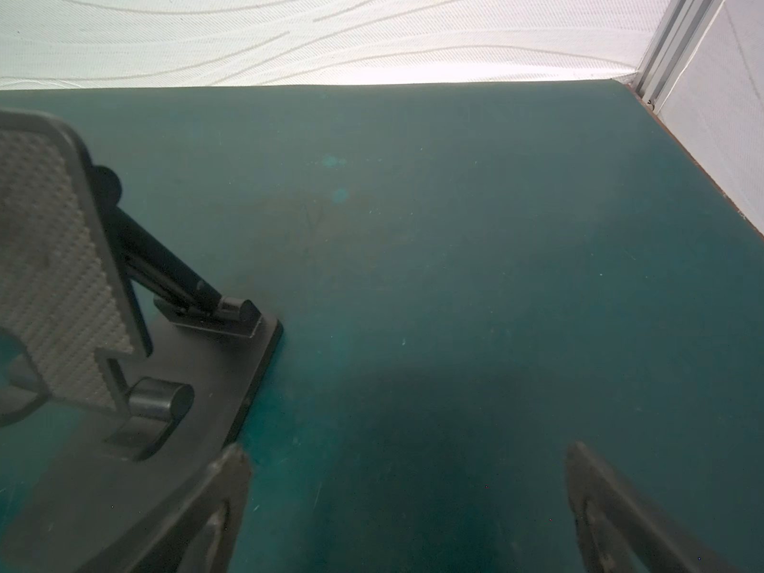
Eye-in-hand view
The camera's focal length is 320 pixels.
Tell me the along-axis distance from the gripper's tips to the bare black folding stand at 39,249. In centimeters, please. Leave out the unit. Answer: 2.6
What's the horizontal offset of the bare black folding stand at 39,249 from the tool tip in this view (centimeters)? Answer: 10.4 left
How much up or down, in gripper terms, separates the jaws' aim from the bare black folding stand at 39,249 (centimeters)? Answer: 5.3 up
